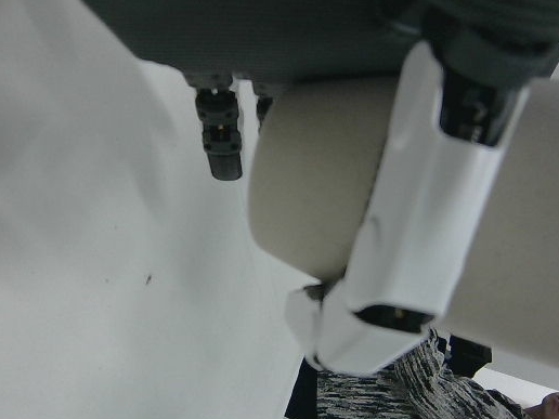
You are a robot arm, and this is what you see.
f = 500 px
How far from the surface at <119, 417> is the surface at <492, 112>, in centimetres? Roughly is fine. 35 centimetres.
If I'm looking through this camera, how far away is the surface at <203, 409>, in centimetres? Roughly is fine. 54 centimetres.
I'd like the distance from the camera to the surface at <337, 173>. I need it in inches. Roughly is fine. 4 inches.
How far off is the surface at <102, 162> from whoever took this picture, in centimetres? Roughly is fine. 26 centimetres.
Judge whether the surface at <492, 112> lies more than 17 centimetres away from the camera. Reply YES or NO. NO.
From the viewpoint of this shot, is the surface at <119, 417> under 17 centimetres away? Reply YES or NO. NO.
